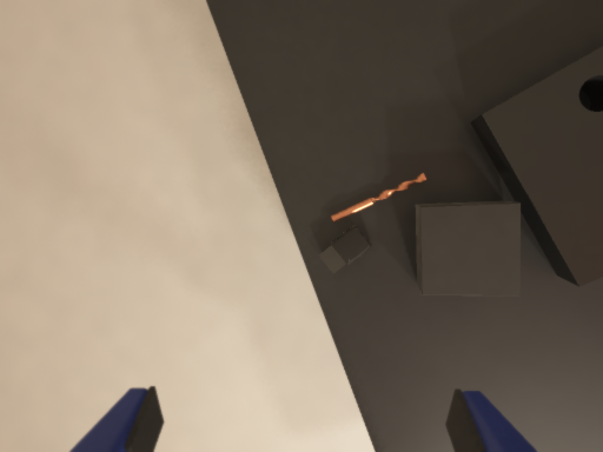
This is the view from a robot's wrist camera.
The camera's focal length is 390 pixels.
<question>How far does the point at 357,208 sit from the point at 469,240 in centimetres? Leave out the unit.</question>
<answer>9.3</answer>
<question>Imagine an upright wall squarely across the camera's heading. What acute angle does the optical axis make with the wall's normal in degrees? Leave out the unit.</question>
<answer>77</answer>
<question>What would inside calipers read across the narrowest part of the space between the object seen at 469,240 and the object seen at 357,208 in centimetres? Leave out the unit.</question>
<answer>1.5</answer>
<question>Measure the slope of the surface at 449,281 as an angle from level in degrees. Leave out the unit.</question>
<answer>0</answer>
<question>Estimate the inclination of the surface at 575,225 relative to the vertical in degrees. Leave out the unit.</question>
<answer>90</answer>
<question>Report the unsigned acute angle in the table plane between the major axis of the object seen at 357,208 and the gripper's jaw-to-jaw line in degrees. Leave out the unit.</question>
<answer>26</answer>
